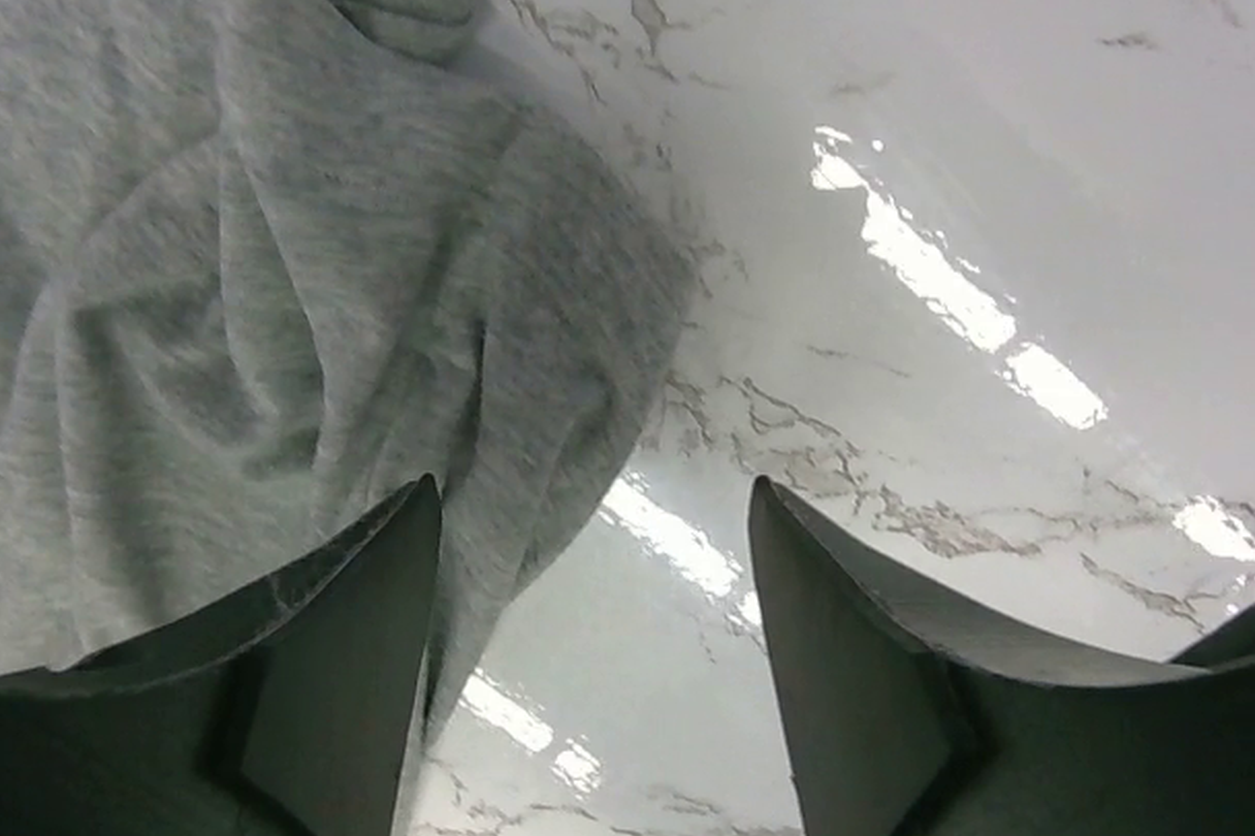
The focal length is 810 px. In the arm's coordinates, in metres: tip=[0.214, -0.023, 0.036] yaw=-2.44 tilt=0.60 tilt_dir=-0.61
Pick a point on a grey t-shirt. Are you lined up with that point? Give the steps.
Grey t-shirt: pixel (279, 273)
Where the gripper would land if lowered straight down: (608, 467)
Error right in the image ~ -0.065 m
Error up in the image ~ 0.039 m
Image right, in the arm's axes = (cos(yaw), sin(yaw)) = (cos(-2.44), sin(-2.44)) = (-0.764, -0.645)
Image up, in the arm's axes = (-sin(yaw), cos(yaw)) = (0.645, -0.764)
Move = error right * image right + error up * image up = -0.065 * (-0.764, -0.645) + 0.039 * (0.645, -0.764) = (0.075, 0.012) m
Target = tip + move = (0.214, -0.023) + (0.075, 0.012) = (0.289, -0.011) m
Distance to move = sqrt(0.075**2 + 0.012**2) = 0.076 m
Lined up (within 0.02 m)? 0.076 >= 0.02, so no
